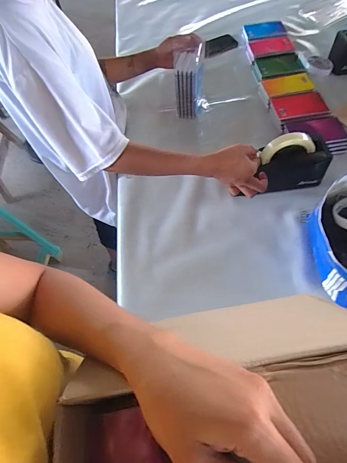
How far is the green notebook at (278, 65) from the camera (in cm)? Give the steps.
Opposite edges: (252, 70), (300, 60)
Actual size ≈ 15.4 cm
Size in the image = √((300 - 252)² + (70 - 60)²) = 49 px
Focal length ≈ 300 px
Distance from the camera = focal length × actual size / size in the image = 300 × 15.4 / 49 = 94.3 cm
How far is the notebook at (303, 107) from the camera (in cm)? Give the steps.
Opposite edges: (273, 110), (324, 101)
Actual size ≈ 14.2 cm
Size in the image = √((324 - 273)² + (110 - 101)²) = 52 px
Distance from the camera = focal length × actual size / size in the image = 300 × 14.2 / 52 = 81.9 cm
